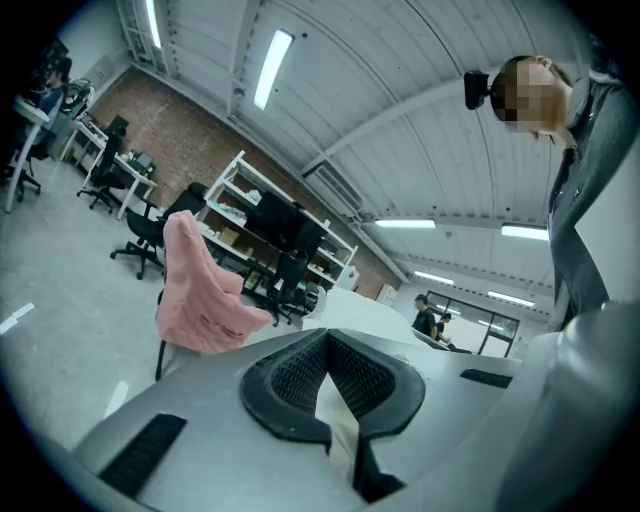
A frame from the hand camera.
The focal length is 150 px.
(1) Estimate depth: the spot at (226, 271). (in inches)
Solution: 43.7 inches
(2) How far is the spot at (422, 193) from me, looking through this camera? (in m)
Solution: 2.169 meters
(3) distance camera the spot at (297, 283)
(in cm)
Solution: 219.8 centimeters
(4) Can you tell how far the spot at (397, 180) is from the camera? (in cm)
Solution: 224.5 centimeters
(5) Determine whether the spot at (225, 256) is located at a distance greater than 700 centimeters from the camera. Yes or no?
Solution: No
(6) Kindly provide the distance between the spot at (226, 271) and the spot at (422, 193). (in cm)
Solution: 289.8 centimeters
